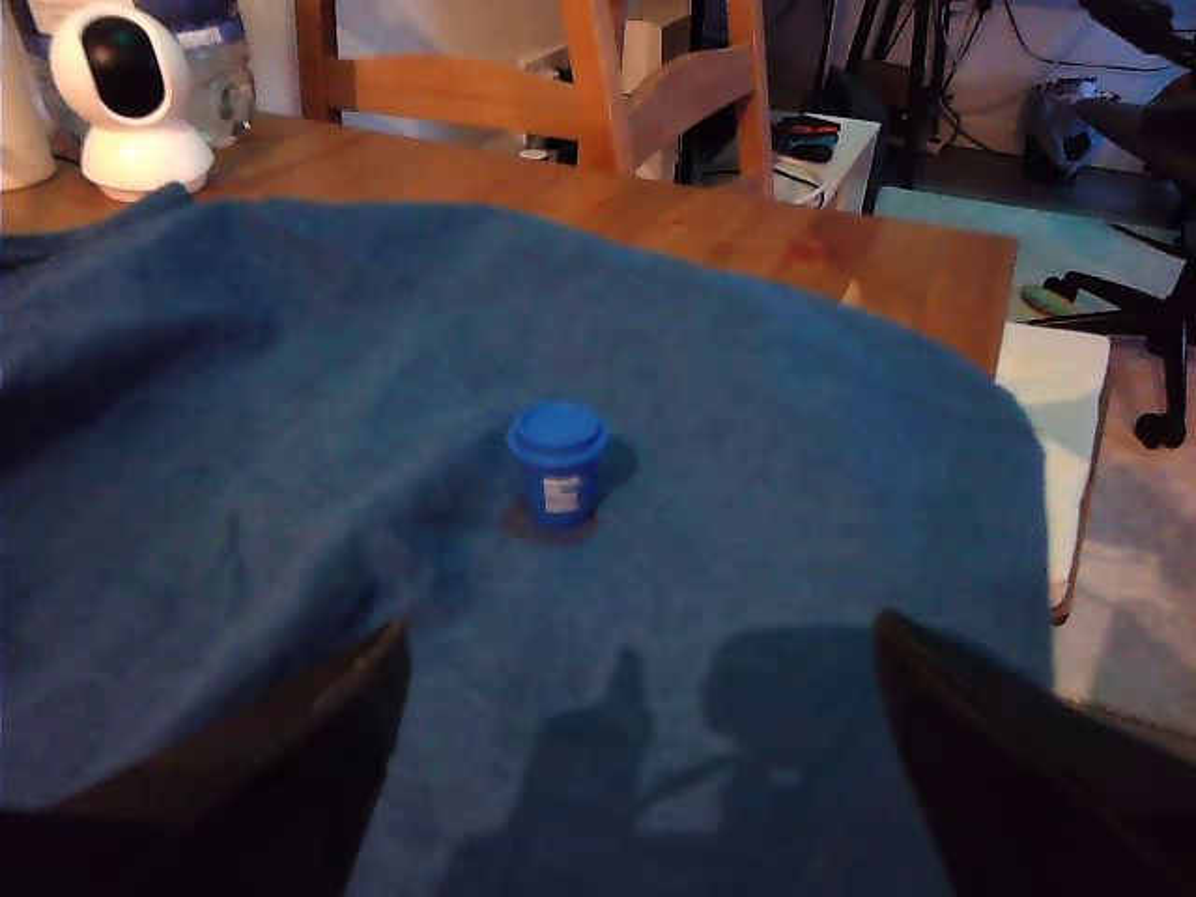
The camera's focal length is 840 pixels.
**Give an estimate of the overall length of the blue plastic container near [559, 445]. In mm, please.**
46 millimeters

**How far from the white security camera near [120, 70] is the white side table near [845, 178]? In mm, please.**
1396 millimeters

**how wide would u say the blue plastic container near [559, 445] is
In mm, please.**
29 millimeters

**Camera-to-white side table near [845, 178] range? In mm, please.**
1654 millimeters

